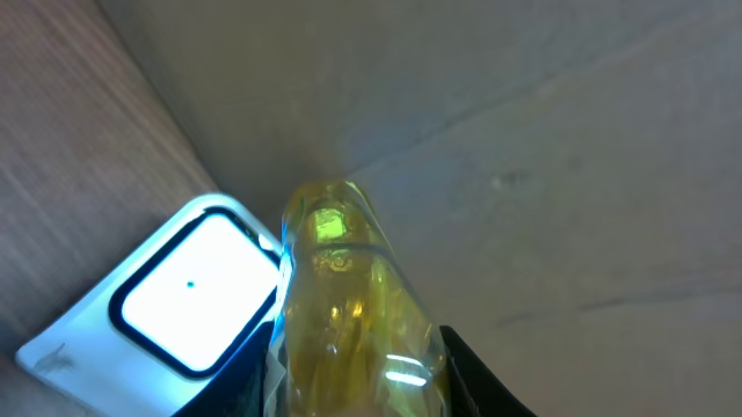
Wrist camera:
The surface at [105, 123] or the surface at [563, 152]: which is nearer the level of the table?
The surface at [105, 123]
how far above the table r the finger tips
Around 0.221 meters
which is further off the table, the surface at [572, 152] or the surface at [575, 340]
The surface at [572, 152]
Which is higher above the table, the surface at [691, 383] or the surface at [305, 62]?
The surface at [691, 383]
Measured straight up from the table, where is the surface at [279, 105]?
Around 0.101 meters
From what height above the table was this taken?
Around 0.287 meters
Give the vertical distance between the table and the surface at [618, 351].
Around 0.238 meters
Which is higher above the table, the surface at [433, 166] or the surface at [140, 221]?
The surface at [433, 166]
